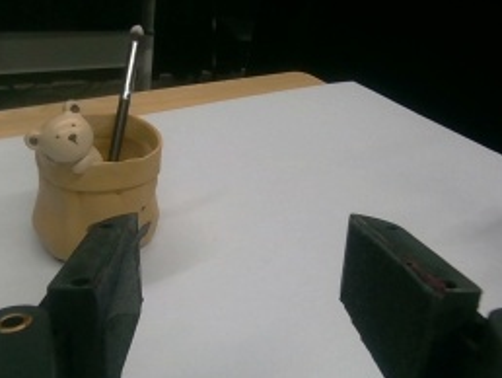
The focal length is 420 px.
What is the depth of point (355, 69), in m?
1.059
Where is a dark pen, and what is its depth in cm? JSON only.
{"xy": [125, 92], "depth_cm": 28.9}
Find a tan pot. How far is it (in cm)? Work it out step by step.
Pixel: (100, 188)
Edge pixels: (39, 184), (159, 171)
Apparent span = sqrt((159 - 39)^2 + (184 - 171)^2) = 121 px
True span: about 7.3 cm
Distance from the camera = focal length * true span / apparent span = 420 * 7.3 / 121 = 25.3 cm
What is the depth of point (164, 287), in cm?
27.8
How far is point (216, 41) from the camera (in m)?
2.355
